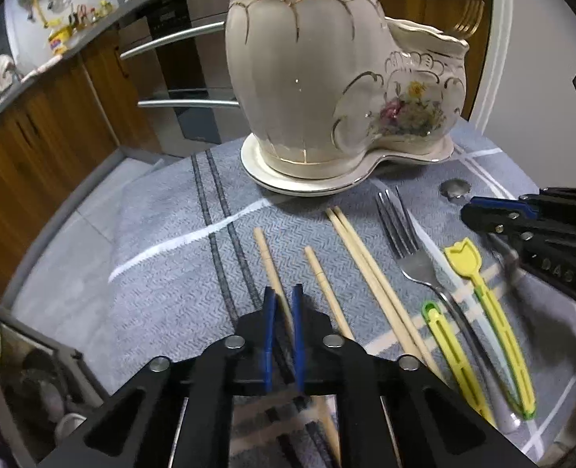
Input: The spot at (298,209): less than 300 mm from camera? (Y/N)
Output: Y
Input: Could you work out the distance between the spot at (300,41) and the spot at (215,320)? A rough figure will do.
Output: approximately 142 mm
Input: Which lies at a shorter distance from the camera: the spot at (409,376) or the spot at (385,65)?
Output: the spot at (409,376)
Input: Could you estimate how far the spot at (300,41) is from the camera? A rough figure will do.
Output: approximately 79 mm
Input: How far does the spot at (207,86) lie from the point of view of this shot? A rough figure will do.
Output: approximately 568 mm
